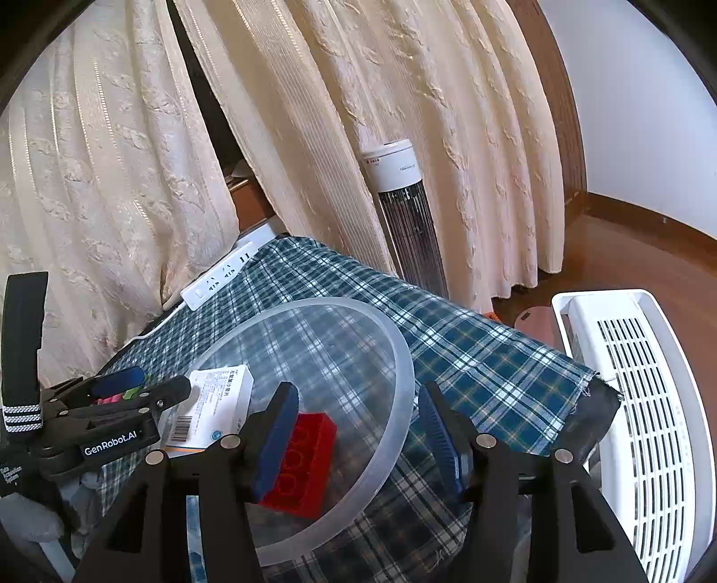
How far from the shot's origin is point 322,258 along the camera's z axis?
16.15 inches

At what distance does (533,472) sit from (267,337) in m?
0.261

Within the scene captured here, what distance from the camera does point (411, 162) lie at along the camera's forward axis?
51.5cm

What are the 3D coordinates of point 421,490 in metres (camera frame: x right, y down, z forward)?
(0.032, 0.091, 0.121)

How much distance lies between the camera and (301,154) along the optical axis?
49.2 cm

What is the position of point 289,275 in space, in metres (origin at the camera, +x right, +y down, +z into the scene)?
(-0.107, -0.062, 0.404)

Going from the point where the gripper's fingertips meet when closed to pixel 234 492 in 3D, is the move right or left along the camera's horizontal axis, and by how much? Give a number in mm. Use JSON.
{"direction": "left", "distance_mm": 34}

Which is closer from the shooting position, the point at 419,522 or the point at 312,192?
the point at 419,522

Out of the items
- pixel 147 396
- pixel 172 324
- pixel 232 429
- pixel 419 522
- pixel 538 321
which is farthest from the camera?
pixel 538 321

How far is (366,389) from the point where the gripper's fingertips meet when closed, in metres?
0.066

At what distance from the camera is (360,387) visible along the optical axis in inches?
7.72

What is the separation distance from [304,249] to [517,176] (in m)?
0.879

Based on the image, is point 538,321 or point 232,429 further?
point 538,321

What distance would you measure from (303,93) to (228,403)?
51.5 cm

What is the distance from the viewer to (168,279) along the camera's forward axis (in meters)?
0.508

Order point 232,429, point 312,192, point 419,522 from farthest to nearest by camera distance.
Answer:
point 312,192 → point 232,429 → point 419,522

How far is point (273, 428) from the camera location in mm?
86

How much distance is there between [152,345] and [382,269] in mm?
524

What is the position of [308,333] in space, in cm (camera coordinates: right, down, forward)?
(-5.2, 1.7, 26.9)

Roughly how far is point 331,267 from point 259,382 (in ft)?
0.611

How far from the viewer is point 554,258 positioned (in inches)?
42.74

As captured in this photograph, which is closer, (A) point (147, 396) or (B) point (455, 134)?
(A) point (147, 396)

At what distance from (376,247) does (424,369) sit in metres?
0.439

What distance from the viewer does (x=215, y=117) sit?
1.398ft

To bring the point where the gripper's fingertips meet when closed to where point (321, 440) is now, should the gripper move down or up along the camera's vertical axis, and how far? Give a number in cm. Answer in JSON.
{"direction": "down", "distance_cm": 3.5}

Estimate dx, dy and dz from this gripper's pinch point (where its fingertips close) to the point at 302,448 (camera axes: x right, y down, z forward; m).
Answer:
(-0.035, 0.040, 0.015)

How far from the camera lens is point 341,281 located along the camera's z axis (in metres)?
0.326
